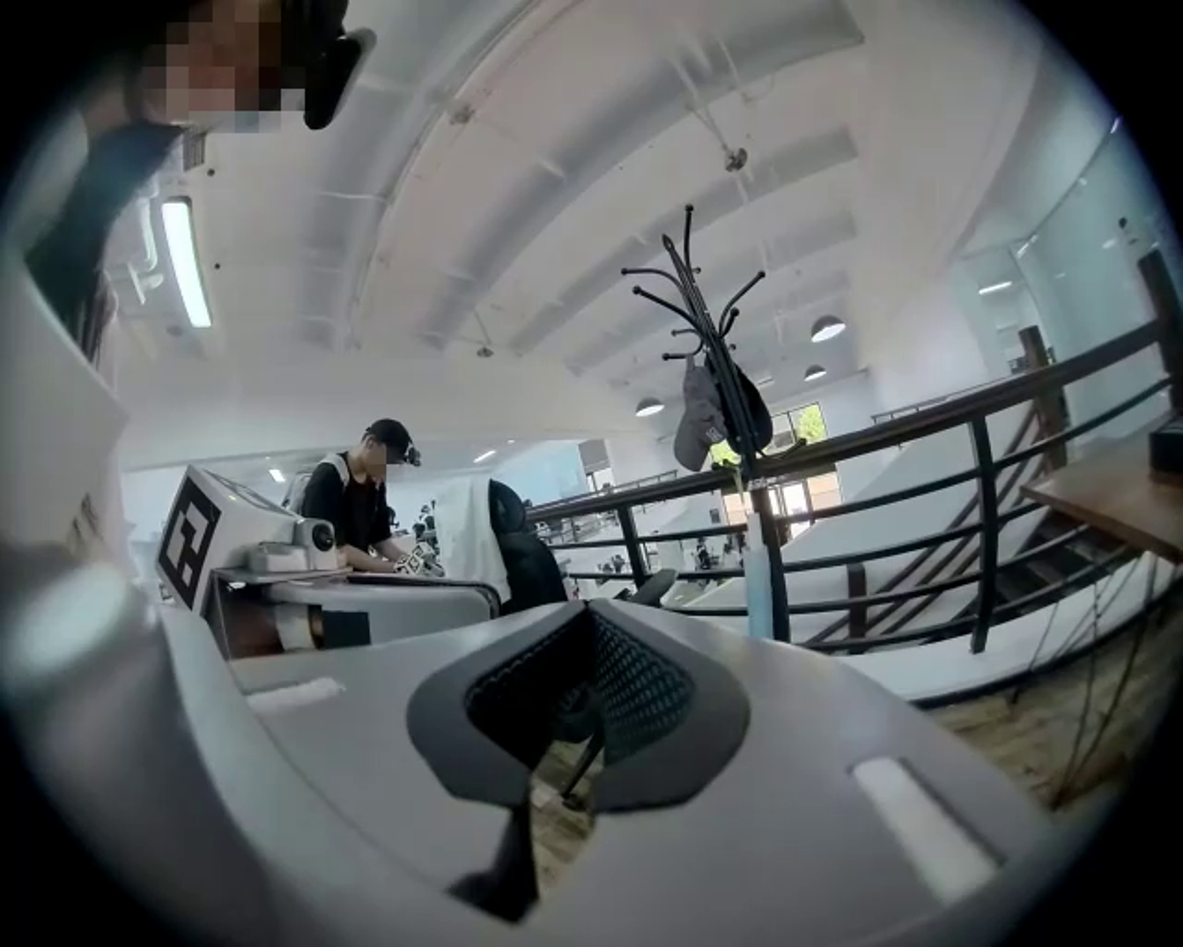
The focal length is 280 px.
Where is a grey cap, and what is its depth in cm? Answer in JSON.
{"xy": [699, 430], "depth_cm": 66.8}
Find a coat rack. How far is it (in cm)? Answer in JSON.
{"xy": [712, 337], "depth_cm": 66.9}
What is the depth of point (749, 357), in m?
5.21
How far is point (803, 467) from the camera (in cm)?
77.8
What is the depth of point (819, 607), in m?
0.76
